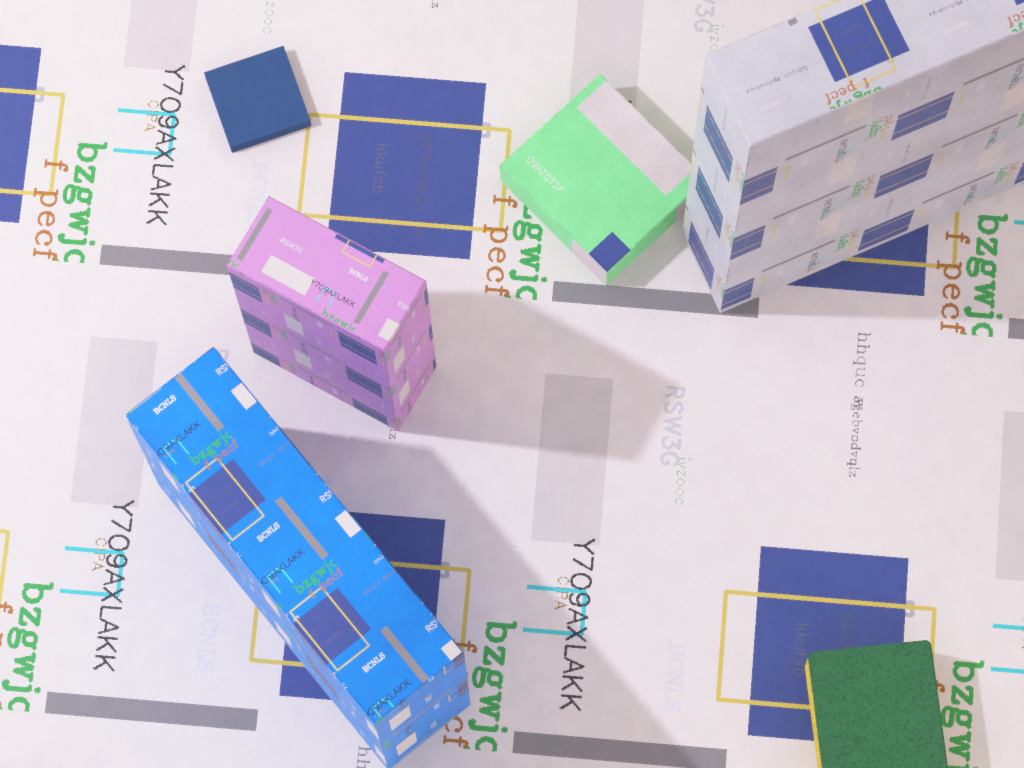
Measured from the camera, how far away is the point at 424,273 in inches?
75.57

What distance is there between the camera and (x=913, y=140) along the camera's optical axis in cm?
174.7

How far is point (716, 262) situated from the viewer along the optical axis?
185.5 cm

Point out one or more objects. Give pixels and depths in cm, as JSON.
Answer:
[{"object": "box", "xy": [600, 179], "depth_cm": 190.2}]

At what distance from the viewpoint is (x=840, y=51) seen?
1.644 metres

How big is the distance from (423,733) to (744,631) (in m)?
0.183

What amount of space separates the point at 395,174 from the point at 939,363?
318 mm

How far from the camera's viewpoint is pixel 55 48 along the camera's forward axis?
6.413 ft

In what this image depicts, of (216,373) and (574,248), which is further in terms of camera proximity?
(574,248)

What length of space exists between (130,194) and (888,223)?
0.419m

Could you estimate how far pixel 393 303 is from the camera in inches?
68.46

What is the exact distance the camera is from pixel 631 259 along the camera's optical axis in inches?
75.33

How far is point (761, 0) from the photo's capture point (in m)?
1.958

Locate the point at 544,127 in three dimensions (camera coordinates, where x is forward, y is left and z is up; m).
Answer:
(1.910, -0.018, 0.141)

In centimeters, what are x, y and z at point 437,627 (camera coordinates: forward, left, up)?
(170.9, 3.7, -12.0)

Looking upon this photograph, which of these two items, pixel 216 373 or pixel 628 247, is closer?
pixel 216 373

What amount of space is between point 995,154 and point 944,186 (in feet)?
0.113
